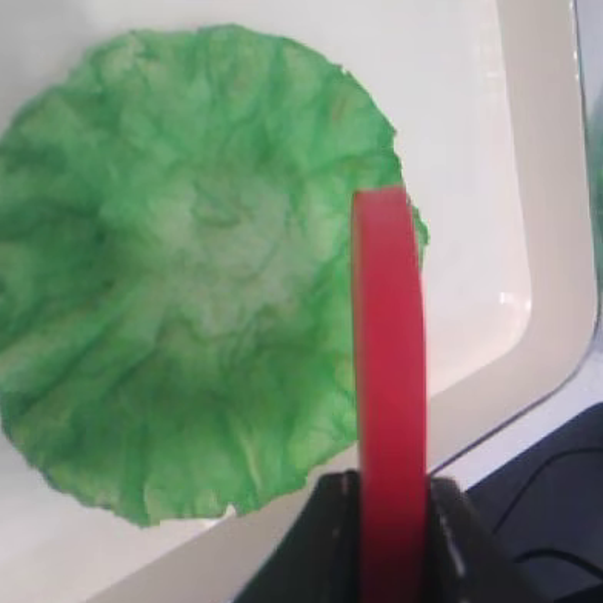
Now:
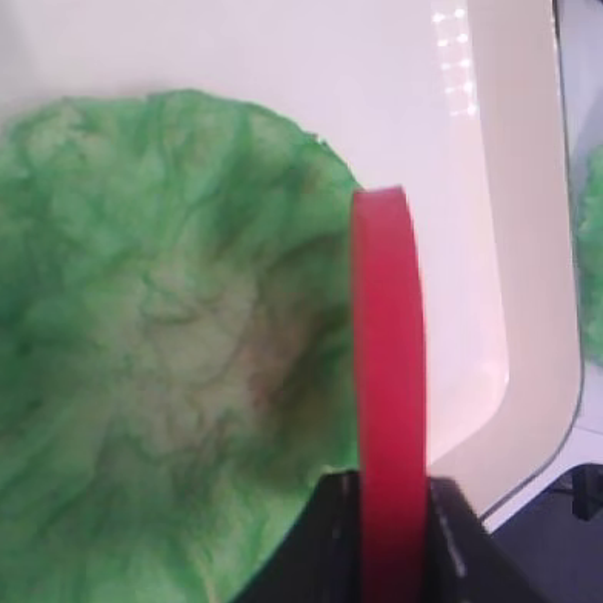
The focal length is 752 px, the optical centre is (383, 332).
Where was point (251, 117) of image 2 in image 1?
[284, 50]
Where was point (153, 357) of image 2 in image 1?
[202, 254]
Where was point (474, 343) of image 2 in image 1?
[498, 275]
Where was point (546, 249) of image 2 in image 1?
[564, 185]
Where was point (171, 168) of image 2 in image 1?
[217, 92]
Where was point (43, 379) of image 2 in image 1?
[114, 263]
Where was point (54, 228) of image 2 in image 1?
[122, 138]
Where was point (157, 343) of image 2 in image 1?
[206, 242]
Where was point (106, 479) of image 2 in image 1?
[165, 352]
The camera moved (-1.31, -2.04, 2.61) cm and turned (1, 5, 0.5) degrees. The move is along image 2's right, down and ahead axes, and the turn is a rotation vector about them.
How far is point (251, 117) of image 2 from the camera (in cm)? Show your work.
Same point in image 1: (284, 50)
Lens distortion: small
Without the rotation = (284, 50) rotated by (-1, -5, -0.5) degrees = (215, 62)
Shift in y = 62 - 117 = -55 px
Pixels from centre = 62 - 332 = -270 px
Depth = (focal length · move down - pixels from centre · move ahead) / shift = (752 · (-2.04) - (-270) · 2.61) / (-55) = (-1534.08 - (-704.7)) / (-55) = -829.38 / (-55) = 15.1 cm
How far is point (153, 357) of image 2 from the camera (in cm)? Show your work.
Same point in image 1: (202, 254)
Lens distortion: small
Without the rotation = (202, 254) rotated by (-1, -5, -0.5) degrees = (131, 267)
Shift in y = 267 - 357 = -90 px
Pixels from centre = 267 - 332 = -65 px
Depth = (focal length · move down - pixels from centre · move ahead) / shift = (752 · (-2.04) - (-65) · 2.61) / (-90) = (-1534.08 - (-169.65)) / (-90) = -1364.43 / (-90) = 15.2 cm
